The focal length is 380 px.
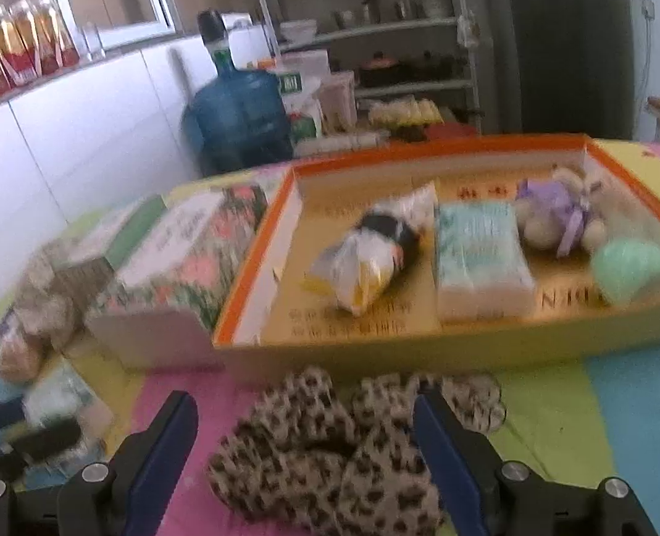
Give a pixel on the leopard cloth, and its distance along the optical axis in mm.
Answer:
[344,464], 131 mm

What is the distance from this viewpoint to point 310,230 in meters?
0.31

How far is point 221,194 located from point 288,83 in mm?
1183

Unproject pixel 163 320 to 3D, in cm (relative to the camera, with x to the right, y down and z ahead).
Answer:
(-8.8, 2.7, 18.6)

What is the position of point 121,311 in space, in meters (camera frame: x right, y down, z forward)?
(-0.115, 0.023, 0.185)

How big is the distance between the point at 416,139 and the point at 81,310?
1.17m

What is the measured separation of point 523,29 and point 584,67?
380mm

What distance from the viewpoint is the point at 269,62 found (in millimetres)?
1219

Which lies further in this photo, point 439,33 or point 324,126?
point 439,33

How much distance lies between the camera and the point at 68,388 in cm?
18.8

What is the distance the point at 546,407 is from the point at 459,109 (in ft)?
6.71

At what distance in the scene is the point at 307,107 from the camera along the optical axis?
4.251ft

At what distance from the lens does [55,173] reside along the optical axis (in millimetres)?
538

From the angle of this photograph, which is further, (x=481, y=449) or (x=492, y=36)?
(x=492, y=36)

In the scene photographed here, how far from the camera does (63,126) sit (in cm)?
54.9

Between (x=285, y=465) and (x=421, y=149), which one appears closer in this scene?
(x=285, y=465)

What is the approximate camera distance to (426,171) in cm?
34.2

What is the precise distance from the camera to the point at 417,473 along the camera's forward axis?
0.12 m
